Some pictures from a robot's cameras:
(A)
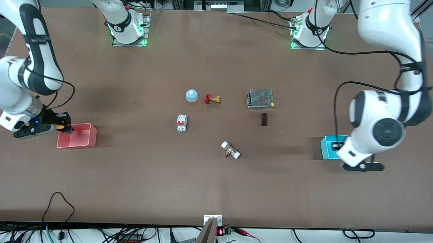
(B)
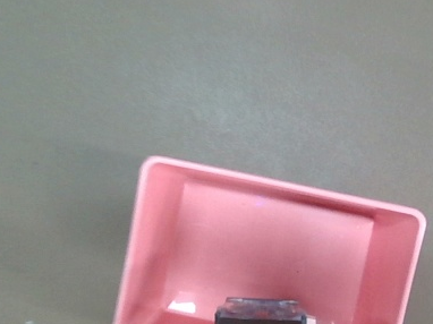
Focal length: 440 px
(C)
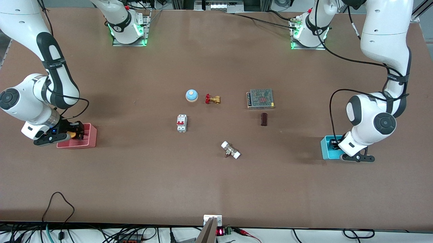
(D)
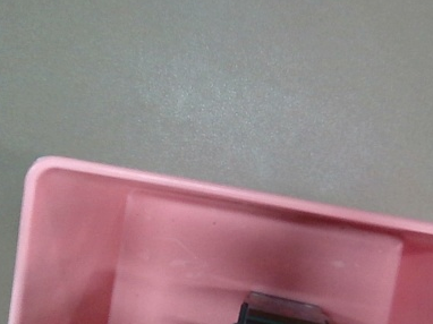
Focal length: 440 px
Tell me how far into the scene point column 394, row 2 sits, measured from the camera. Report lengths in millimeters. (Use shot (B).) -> 281
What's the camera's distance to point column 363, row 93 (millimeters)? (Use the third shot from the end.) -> 281
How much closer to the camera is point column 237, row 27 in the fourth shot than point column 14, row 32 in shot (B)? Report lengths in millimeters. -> 104
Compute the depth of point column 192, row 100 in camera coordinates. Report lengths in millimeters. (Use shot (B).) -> 294
